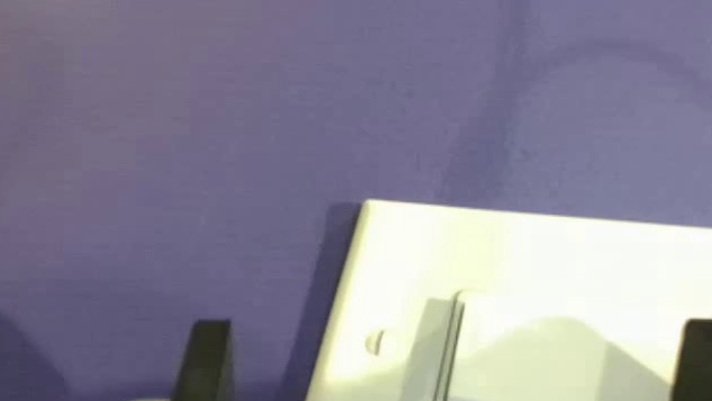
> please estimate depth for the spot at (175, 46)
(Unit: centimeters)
25.6cm.
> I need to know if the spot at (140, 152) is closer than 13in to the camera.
Yes.
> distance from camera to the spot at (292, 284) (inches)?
8.0in.
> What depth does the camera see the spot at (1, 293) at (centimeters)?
20.9cm.
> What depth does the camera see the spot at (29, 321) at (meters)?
0.203m.
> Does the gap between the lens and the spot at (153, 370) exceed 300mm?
No.
